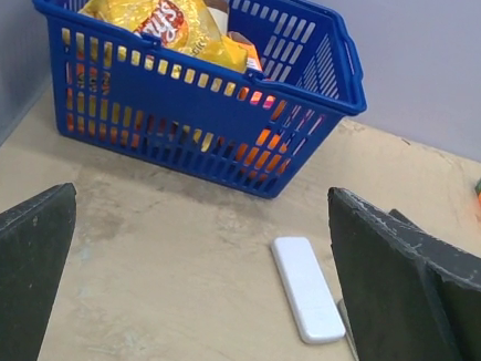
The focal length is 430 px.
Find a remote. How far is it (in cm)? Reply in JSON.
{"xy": [317, 318], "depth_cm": 48.7}
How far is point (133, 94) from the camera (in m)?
0.529
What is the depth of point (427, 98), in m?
0.825
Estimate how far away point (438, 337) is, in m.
0.074
